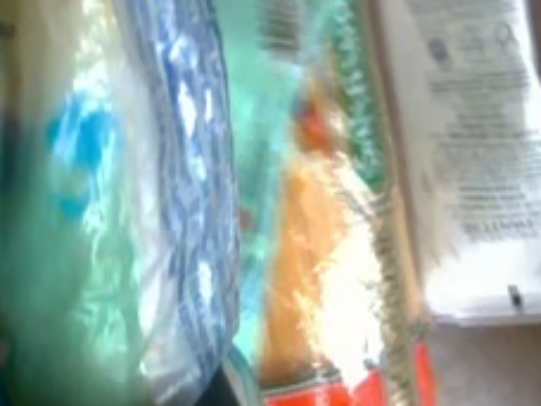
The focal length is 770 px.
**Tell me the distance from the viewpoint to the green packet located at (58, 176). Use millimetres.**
73 millimetres.

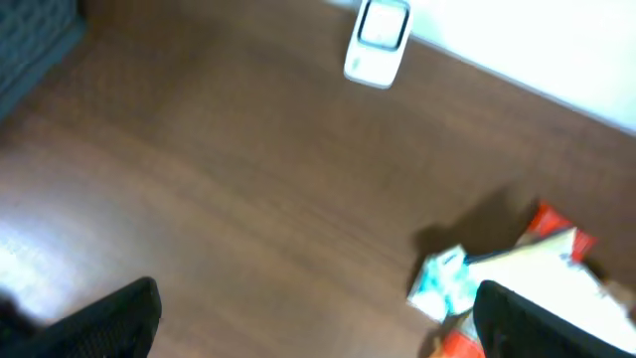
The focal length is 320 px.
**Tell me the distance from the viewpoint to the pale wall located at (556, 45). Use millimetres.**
505 millimetres.

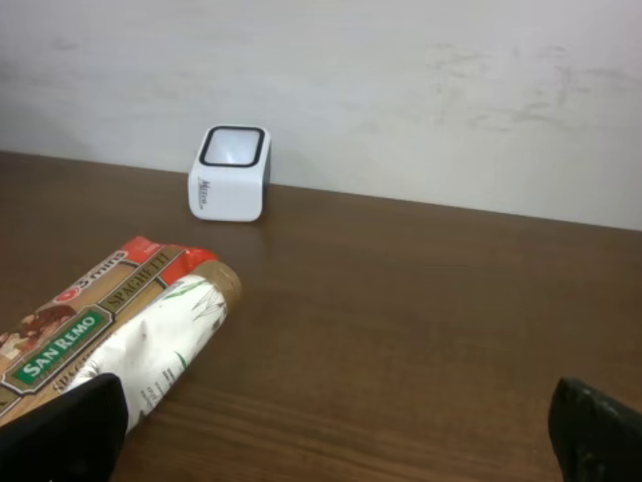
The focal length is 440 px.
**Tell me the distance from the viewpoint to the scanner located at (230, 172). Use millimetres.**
526 millimetres.

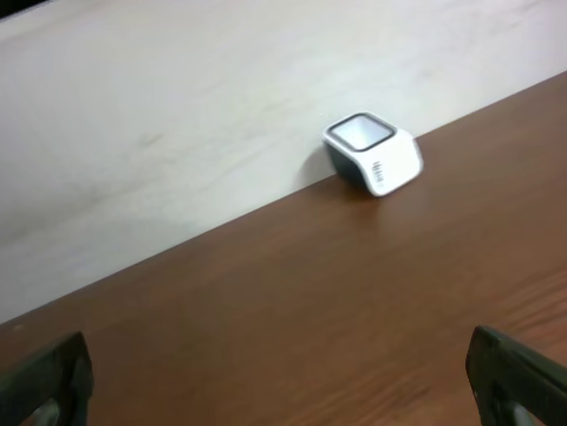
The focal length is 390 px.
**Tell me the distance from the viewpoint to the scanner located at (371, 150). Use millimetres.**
522 millimetres.

